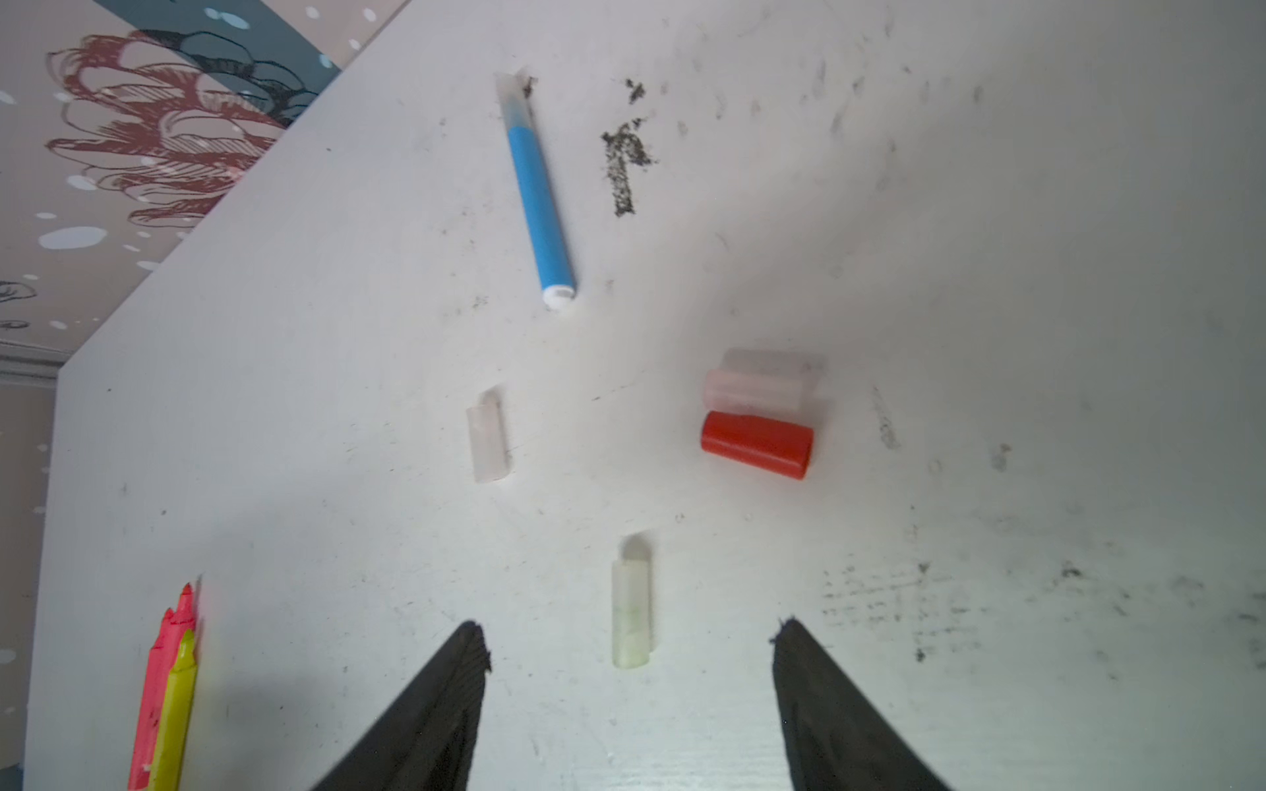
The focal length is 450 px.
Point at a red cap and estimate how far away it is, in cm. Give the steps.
Location: (767, 443)
Opposite edges: (703, 424), (810, 455)
Size in pixels = √((810 − 703)² + (455 − 424)²) = 111 px
Physical size ≈ 3.9 cm
Distance from the camera = focal length × physical size ÷ size in pixels = 450 × 3.9 ÷ 111 = 15.8 cm
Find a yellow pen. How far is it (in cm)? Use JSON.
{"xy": [178, 701], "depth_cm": 32.7}
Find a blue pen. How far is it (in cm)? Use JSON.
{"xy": [525, 149], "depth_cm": 23.4}
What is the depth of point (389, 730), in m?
0.07
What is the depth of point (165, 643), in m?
0.34
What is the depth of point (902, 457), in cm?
15.1
